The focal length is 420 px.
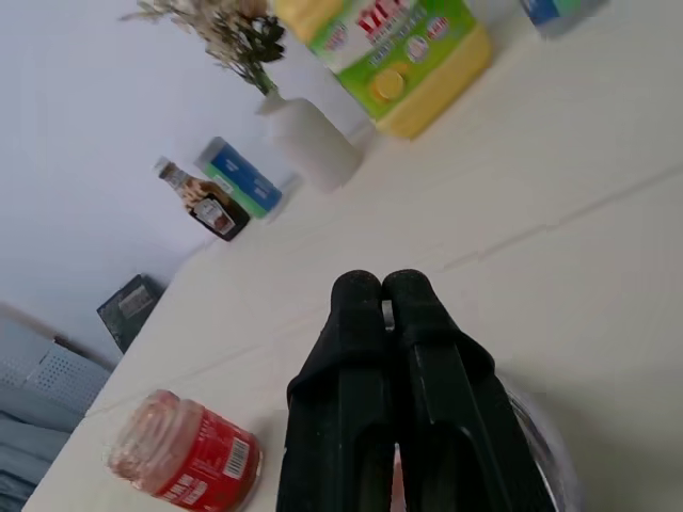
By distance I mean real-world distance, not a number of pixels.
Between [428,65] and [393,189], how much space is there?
5.39 inches

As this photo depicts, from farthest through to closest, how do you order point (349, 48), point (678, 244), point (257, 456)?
1. point (349, 48)
2. point (257, 456)
3. point (678, 244)

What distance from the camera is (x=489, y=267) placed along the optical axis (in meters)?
0.258

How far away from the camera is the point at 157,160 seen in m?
0.838

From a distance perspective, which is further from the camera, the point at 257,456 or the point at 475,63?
the point at 475,63

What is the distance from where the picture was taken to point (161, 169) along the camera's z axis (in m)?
0.758

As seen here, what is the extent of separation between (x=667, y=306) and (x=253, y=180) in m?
0.593

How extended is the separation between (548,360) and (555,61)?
306mm

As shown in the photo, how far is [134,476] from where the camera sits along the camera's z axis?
10.12 inches

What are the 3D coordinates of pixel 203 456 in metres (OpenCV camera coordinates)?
(-0.086, 0.131, 0.272)

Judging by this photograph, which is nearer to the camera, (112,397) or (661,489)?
(661,489)

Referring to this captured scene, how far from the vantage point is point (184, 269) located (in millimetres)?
987

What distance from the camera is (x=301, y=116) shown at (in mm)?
524

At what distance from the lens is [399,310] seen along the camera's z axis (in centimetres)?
8.2

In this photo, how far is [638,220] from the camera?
0.203 meters

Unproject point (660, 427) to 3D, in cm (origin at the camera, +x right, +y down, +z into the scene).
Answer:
(10.8, 5.7, 13.8)

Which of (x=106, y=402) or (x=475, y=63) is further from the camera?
(x=106, y=402)

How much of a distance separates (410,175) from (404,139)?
0.081 m

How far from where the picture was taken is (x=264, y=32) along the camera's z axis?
485 mm

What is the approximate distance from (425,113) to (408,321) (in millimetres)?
432

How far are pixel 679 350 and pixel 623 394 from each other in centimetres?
2.5

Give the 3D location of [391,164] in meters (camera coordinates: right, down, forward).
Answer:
(0.064, -0.105, 0.485)

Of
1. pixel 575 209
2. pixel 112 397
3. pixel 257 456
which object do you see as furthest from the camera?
pixel 112 397
